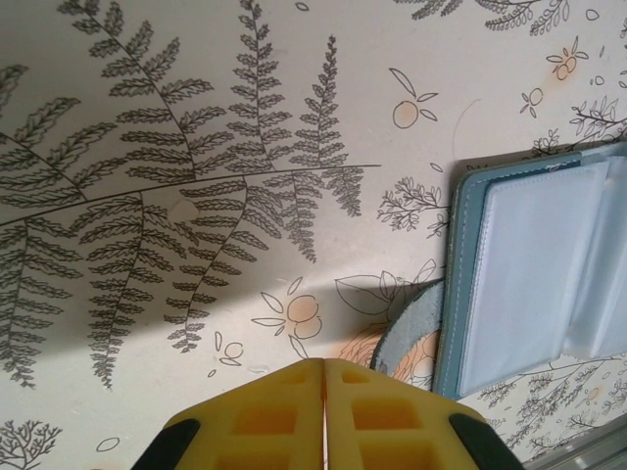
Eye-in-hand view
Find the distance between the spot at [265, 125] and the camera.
9.7 cm
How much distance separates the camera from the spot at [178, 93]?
8.6 cm
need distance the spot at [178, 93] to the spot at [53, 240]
4.5 cm
